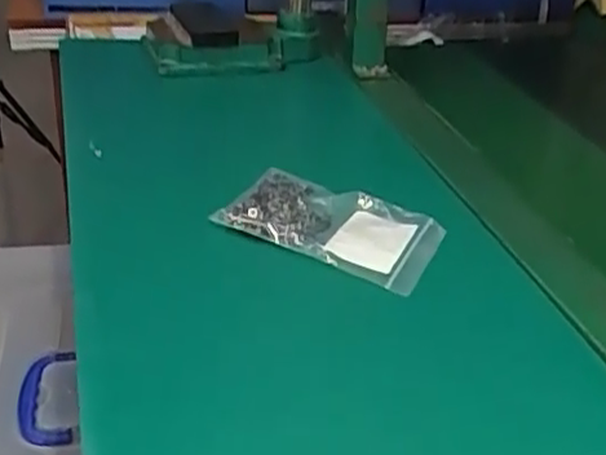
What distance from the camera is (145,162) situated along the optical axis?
951 millimetres

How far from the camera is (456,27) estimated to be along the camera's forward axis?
1.085 metres

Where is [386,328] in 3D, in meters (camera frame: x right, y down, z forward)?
(0.063, 0.076, 0.575)

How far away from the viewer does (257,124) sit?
903 mm

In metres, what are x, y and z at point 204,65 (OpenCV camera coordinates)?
(-0.103, -0.171, 0.821)

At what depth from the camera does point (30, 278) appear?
1.069 meters

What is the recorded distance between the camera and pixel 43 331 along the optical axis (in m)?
0.998

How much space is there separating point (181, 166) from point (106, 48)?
161 mm

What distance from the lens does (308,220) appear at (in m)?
0.558

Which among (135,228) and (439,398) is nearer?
(439,398)

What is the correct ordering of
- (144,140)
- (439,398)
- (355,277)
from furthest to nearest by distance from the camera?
(144,140) > (439,398) > (355,277)

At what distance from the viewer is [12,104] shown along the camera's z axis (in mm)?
2026

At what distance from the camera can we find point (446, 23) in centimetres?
114.8

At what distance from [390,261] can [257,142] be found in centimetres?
43.4

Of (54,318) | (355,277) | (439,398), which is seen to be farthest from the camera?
(54,318)

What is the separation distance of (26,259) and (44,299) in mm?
89

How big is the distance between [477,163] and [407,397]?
1.209ft

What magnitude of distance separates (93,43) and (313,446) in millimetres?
540

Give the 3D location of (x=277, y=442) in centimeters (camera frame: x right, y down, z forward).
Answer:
(-2.4, 19.7, 71.0)

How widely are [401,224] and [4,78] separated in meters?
1.625

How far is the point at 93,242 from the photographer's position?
3.640ft

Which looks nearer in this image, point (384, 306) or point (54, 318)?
point (384, 306)

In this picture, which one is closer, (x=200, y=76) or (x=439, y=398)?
(x=439, y=398)
